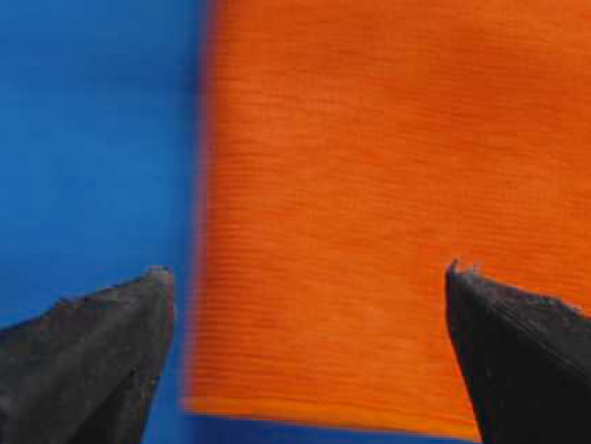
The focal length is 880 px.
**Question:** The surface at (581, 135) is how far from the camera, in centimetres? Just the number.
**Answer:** 24.3

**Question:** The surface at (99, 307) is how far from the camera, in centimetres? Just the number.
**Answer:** 13.1

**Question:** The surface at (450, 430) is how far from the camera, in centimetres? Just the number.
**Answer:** 21.8

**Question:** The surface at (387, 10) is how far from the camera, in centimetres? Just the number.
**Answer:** 24.9

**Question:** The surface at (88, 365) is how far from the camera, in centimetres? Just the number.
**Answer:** 11.2

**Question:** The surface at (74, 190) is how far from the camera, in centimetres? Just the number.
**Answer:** 24.1

